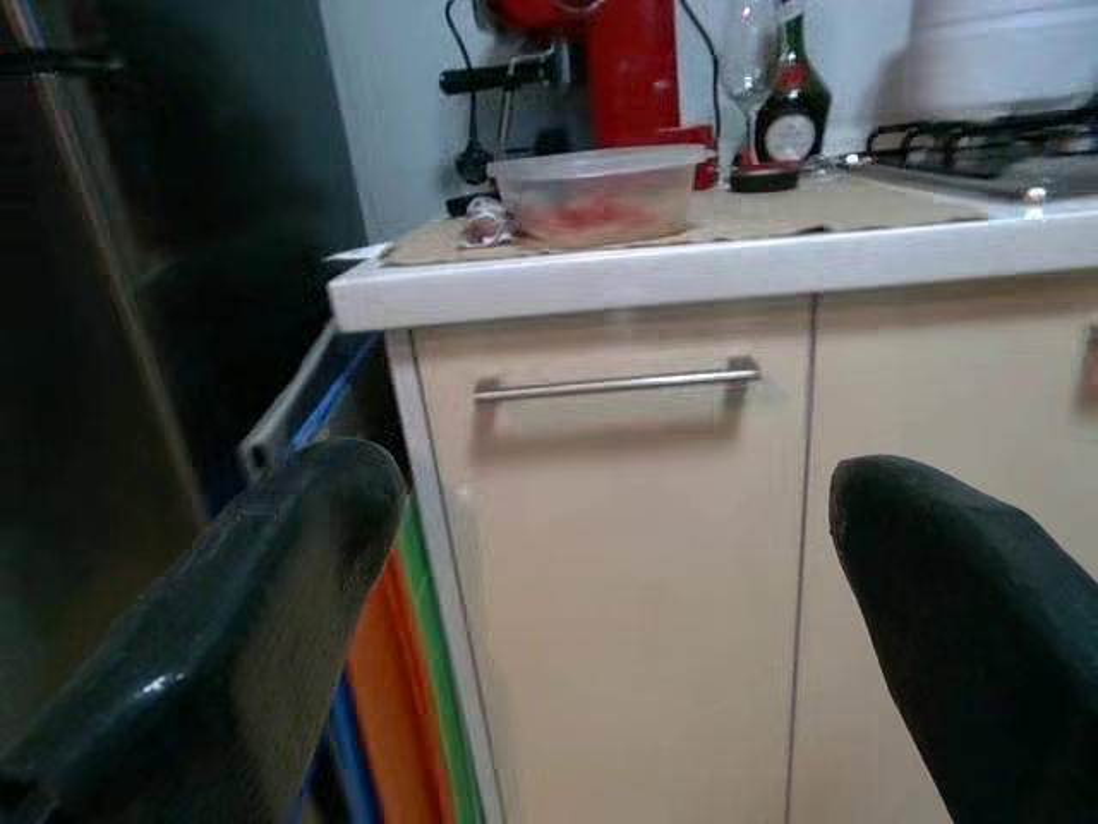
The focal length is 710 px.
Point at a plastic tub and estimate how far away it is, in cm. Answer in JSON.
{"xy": [608, 196], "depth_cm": 48.4}
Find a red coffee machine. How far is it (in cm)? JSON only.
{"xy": [623, 38], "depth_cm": 76.7}
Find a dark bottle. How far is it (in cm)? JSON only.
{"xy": [791, 121], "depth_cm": 85.2}
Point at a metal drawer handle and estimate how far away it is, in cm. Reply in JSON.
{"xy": [742, 373], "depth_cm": 49.6}
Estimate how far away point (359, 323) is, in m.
0.50
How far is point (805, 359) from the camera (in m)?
0.51
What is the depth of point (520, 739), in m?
0.70
